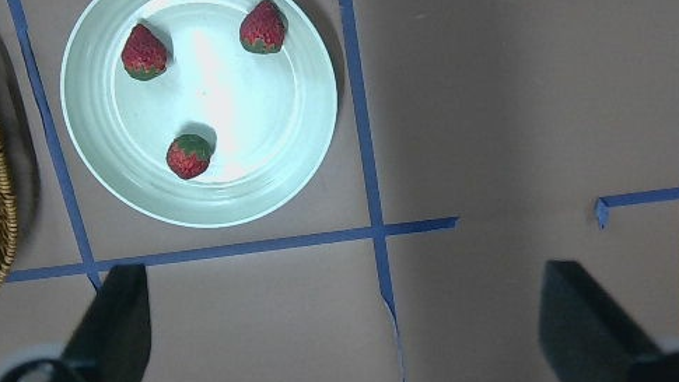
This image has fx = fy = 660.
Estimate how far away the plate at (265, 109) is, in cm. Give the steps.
Real span ≈ 19.7 cm
Opposite edges: (73, 30), (324, 156)
Apparent span = √((324 - 73)² + (156 - 30)²) = 281 px
Depth = focal length · real span / apparent span = 660 · 19.7 / 281 = 46.3 cm
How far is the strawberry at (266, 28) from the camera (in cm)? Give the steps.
Real span ≈ 3.3 cm
Opposite edges: (246, 49), (281, 14)
Apparent span = √((281 - 246)² + (49 - 14)²) = 49 px
Depth = focal length · real span / apparent span = 660 · 3.3 / 49 = 44.4 cm
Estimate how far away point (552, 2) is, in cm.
45.2
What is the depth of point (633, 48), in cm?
45.8
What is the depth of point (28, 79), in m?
0.492
